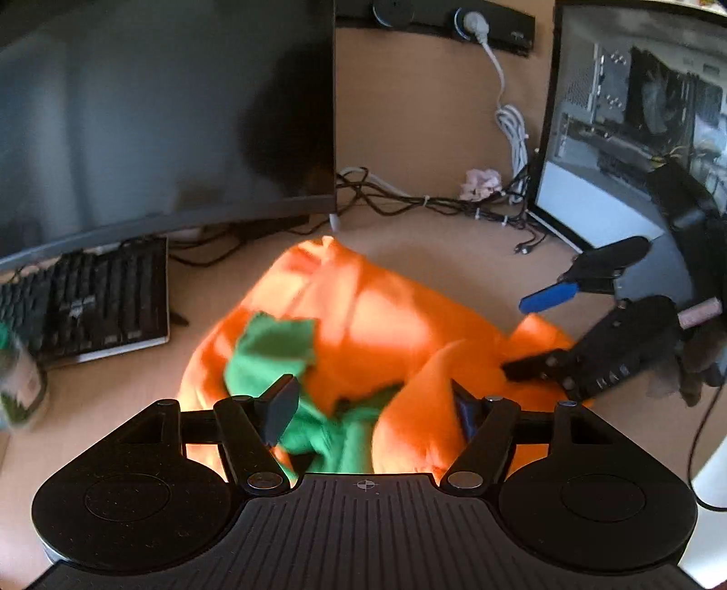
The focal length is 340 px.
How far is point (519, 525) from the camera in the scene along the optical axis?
0.045m

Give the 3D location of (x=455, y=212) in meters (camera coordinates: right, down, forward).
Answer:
(0.144, -0.131, 0.523)

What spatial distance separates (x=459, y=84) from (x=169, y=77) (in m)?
0.412

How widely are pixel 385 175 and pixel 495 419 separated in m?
0.468

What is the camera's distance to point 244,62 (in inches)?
8.55

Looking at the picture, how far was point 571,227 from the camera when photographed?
1.433ft

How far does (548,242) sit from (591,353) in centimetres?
35.9

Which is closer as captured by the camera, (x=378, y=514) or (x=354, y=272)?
(x=378, y=514)

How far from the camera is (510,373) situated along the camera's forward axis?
0.666 ft

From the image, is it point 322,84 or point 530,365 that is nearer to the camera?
point 530,365

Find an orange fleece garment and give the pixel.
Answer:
[376,327]

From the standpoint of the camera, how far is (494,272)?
0.385 m

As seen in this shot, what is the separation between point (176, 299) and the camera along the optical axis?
1.045 feet

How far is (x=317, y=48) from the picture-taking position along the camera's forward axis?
8.89 inches

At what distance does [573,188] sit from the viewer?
41.6 centimetres

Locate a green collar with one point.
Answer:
[272, 349]

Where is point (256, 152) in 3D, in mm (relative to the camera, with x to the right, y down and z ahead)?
(-94, -121, 262)

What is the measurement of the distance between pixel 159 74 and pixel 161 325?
223 mm

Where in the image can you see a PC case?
(636, 118)

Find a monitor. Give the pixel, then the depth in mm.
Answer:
[159,118], 219 mm

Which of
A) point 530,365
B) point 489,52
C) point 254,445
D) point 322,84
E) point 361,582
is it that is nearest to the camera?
point 361,582
